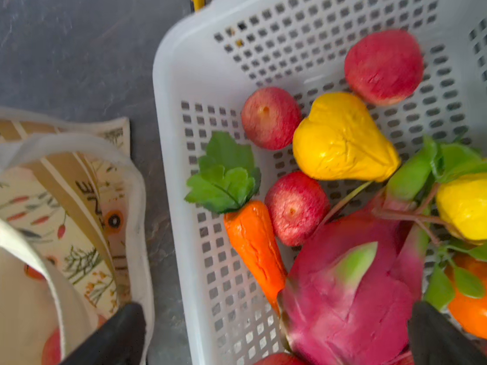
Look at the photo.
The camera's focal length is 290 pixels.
Operator: Should the robot shift its gripper right or left to make more space between the gripper and the dragon fruit at (x=348, y=296)?
Robot: left
Operator: For the carrot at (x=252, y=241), the stationary target, which direction must the dragon fruit at (x=348, y=296) be moved horizontally in the image?
Robot: left
Operator: quick one: in the image, would the small red apple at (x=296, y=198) go down or up to get to the dragon fruit at (x=348, y=296)?
Robot: down
Operator: Looking across the image horizontally, which side of the small red apple are the gripper fingers on?
Robot: left
Operator: In the image, going from the carrot to the dragon fruit at (x=348, y=296), is the direction up or down?
Robot: down
